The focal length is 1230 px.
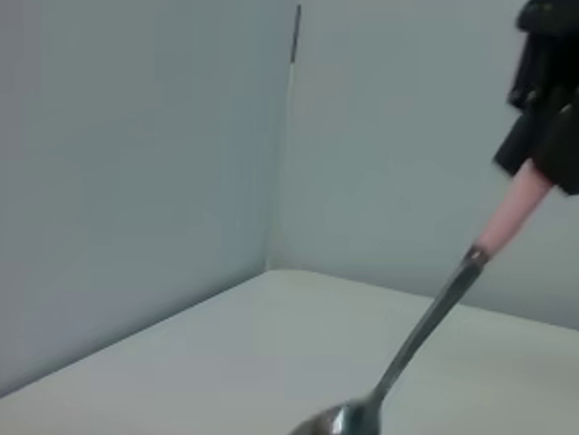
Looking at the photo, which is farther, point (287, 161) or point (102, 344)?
point (287, 161)

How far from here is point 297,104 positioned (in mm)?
938

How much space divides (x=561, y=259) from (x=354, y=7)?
9.40 inches

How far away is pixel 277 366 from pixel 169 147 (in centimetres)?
15.2

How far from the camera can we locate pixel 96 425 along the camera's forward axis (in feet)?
2.035

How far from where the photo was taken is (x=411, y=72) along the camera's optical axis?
0.909 m

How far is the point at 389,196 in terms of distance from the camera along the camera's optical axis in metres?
0.932

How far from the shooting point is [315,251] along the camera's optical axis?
95.6cm

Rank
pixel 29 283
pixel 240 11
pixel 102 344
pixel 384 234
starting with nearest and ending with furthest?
pixel 29 283 < pixel 102 344 < pixel 240 11 < pixel 384 234

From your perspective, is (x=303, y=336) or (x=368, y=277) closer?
(x=303, y=336)

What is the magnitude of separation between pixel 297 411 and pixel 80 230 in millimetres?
156

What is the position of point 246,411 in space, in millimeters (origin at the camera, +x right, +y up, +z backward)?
(-23, -104, -661)

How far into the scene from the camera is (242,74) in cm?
84.9

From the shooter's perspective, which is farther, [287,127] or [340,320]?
[287,127]

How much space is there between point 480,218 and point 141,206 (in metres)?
0.285

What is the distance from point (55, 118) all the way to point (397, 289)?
380mm

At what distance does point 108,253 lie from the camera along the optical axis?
72.1 cm

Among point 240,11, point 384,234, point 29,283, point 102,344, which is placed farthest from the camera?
point 384,234

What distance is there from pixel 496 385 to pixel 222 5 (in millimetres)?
295

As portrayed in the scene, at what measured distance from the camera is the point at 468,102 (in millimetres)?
902

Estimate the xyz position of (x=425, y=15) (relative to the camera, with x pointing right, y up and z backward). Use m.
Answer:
(0.099, 0.147, -0.899)

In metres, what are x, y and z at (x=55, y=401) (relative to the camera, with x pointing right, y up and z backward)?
(-0.122, -0.096, -0.647)

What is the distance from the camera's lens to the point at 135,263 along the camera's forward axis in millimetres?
756
